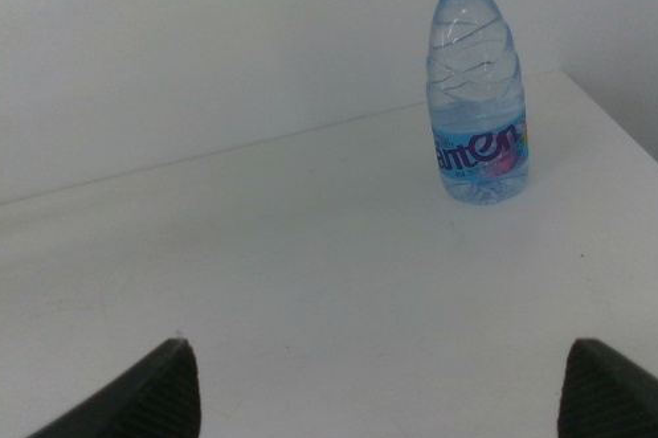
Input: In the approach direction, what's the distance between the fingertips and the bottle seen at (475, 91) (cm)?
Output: 29.9 cm
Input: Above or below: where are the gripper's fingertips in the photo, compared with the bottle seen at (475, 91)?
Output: below
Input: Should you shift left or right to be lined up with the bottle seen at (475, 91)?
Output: right
